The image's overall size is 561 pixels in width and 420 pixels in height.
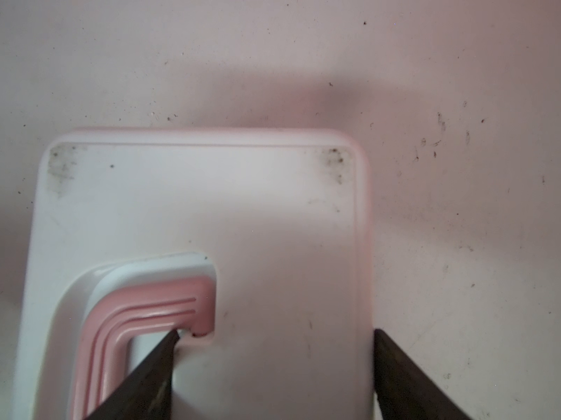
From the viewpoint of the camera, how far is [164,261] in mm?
94

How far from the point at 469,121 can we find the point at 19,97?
447 millimetres

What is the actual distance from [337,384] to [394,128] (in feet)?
0.70

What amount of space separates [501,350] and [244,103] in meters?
0.31

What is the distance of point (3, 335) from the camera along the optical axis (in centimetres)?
20.8

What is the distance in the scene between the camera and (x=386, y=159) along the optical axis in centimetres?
22.4

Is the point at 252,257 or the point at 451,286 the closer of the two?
the point at 252,257

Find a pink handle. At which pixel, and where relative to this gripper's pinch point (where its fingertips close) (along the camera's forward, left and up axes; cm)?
(145,316), offset (-0.3, 4.9, 1.1)

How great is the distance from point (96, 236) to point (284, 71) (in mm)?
214

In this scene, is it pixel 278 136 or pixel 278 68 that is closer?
pixel 278 136

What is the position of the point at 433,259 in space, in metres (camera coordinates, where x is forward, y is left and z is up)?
(0.214, -0.136, -0.041)

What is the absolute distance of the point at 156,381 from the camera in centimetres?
7.2

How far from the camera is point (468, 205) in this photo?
0.719 feet

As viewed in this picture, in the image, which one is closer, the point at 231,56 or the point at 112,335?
the point at 112,335

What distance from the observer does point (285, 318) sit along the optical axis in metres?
0.09

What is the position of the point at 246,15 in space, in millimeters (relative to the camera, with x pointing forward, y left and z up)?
(239, 35, 187)

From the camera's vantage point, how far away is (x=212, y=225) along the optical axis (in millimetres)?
88

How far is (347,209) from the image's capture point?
8.9cm

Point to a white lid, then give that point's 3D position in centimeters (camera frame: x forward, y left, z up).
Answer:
(203, 203), at (8.9, 3.0, 0.2)
